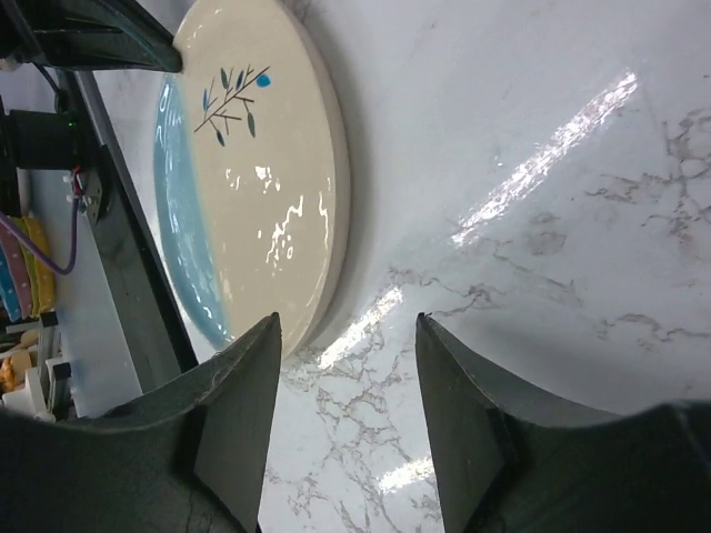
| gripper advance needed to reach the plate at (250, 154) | 0.116 m. |
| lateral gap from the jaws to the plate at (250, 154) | Left: 0.053 m. |
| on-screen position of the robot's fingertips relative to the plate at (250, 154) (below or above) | Below. |
